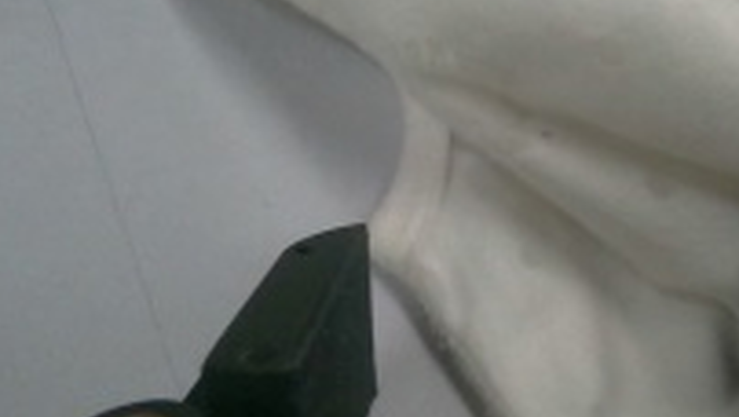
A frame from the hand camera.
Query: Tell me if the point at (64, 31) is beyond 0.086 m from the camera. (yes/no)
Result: Yes
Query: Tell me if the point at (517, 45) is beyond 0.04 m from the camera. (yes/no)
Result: Yes
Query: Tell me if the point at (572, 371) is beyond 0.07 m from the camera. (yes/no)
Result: Yes
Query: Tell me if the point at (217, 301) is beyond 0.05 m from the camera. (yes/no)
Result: Yes
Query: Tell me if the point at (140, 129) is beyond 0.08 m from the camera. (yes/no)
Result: Yes
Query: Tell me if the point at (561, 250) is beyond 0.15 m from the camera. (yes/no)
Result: No
